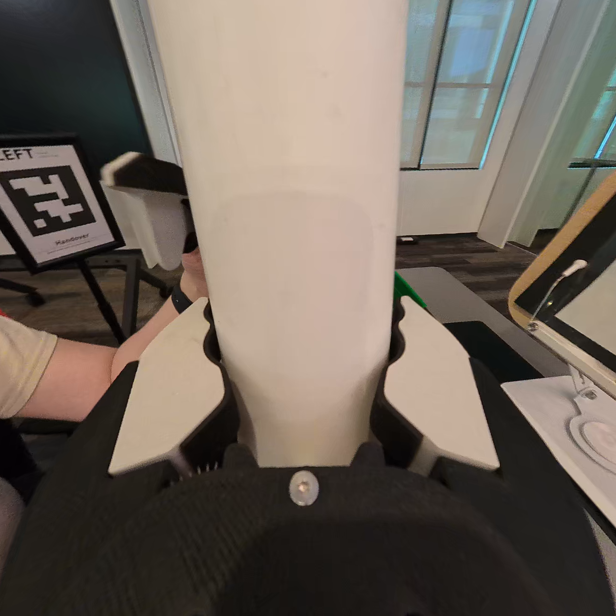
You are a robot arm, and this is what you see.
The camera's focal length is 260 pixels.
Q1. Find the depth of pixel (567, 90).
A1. It's roughly 216.8 centimetres from the lens.

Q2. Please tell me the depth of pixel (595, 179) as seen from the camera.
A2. Depth: 300.0 centimetres.

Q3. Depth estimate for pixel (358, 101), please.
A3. Depth: 6.1 centimetres.

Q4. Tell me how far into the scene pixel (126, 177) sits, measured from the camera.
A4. About 10.9 centimetres from the camera.

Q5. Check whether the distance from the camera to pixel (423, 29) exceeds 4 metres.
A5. Nope.

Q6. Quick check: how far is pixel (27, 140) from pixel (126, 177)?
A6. About 83.7 centimetres apart.

